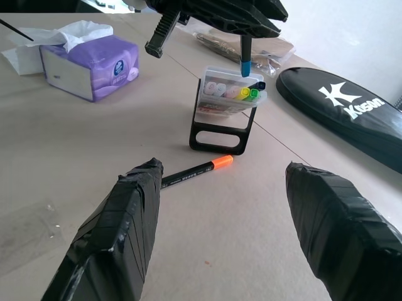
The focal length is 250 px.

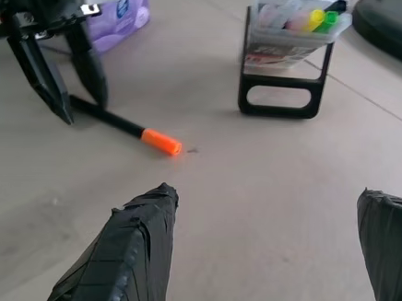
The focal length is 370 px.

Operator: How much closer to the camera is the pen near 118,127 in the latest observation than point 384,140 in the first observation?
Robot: 63 mm.
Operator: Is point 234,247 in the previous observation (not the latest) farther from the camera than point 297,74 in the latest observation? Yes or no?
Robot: No.
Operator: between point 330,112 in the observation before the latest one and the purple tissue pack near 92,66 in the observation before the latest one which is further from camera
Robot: Point 330,112 in the observation before the latest one.
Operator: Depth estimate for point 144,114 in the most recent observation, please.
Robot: About 300 mm.
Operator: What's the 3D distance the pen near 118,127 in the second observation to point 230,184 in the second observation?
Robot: About 98 mm.
